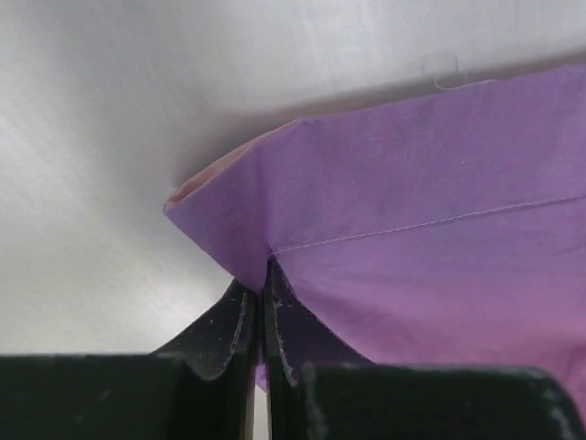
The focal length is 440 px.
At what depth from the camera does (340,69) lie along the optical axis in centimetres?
10.6

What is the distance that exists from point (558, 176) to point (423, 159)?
0.166 ft

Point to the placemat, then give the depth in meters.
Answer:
(450,207), 0.147 meters

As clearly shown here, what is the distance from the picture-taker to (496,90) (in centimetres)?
11.9

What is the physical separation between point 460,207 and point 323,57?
0.07 meters

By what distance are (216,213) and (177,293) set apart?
4.1 cm

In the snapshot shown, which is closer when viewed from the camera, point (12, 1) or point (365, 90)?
point (12, 1)

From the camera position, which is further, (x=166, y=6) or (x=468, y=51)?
(x=468, y=51)

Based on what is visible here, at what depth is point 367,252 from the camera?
15.1 cm

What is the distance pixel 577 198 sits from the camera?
6.03 inches

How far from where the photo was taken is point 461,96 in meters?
0.12

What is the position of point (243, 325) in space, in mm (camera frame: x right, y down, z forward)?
(-10, 22, 91)

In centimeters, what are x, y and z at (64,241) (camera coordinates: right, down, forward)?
(-6.7, 0.6, 12.4)

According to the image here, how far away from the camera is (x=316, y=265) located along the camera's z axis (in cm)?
15.0

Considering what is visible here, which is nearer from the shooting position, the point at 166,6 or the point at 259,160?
the point at 166,6

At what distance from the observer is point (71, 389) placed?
0.03 meters

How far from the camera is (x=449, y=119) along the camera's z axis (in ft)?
0.40

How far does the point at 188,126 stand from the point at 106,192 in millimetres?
30
